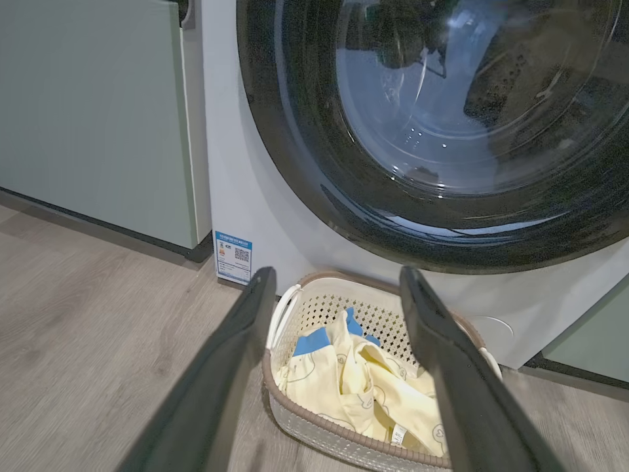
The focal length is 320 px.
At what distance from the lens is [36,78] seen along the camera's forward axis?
458mm

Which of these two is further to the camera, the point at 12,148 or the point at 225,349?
the point at 12,148

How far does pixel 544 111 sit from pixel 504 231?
0.457ft

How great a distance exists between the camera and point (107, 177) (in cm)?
54.5

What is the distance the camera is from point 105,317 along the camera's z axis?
22.89 inches

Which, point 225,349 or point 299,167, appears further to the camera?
point 299,167

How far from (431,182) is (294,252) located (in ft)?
0.789

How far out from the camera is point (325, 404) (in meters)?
0.397

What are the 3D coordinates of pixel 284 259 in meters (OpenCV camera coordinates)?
(-0.051, 0.039, 0.547)

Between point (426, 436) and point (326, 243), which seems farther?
point (326, 243)

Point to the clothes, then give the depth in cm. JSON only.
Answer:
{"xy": [354, 386], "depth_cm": 41.0}

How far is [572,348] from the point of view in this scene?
0.489 meters

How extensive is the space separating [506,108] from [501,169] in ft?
0.236

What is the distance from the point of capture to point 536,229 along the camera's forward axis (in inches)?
13.57

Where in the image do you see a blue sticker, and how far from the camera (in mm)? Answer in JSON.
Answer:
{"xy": [233, 255], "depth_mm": 580}

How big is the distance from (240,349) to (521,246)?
15.01 inches

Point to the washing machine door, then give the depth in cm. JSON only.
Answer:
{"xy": [485, 131], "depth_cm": 35.4}

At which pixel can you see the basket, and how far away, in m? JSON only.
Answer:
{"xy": [314, 419], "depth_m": 0.343}

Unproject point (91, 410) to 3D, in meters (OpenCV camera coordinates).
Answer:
(-0.317, 0.248, 0.470)

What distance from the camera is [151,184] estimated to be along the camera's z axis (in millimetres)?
526

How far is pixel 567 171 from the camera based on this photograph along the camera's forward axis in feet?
1.055
